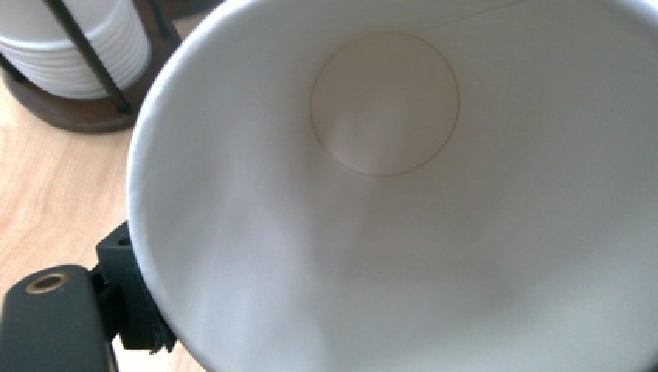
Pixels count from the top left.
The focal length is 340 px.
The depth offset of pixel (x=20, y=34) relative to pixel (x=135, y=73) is -0.053 m.
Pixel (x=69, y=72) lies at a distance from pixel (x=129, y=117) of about 0.038 m.
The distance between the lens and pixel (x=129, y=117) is 0.213 m.
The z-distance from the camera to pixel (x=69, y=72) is 0.187 m.
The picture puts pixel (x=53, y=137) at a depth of 0.210 m.
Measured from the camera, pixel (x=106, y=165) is 0.210 m away.
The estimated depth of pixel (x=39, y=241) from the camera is 0.189 m.
